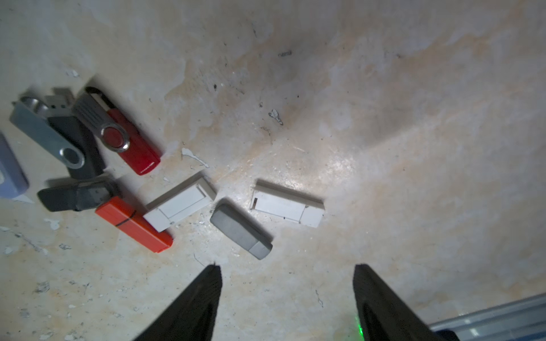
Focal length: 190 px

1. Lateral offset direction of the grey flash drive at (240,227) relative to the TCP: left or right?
left
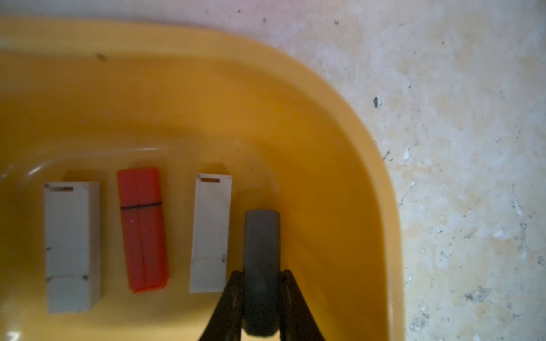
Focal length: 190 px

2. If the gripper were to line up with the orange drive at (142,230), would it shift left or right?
left
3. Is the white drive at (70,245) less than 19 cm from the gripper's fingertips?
yes
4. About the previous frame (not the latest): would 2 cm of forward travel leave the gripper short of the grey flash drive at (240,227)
yes
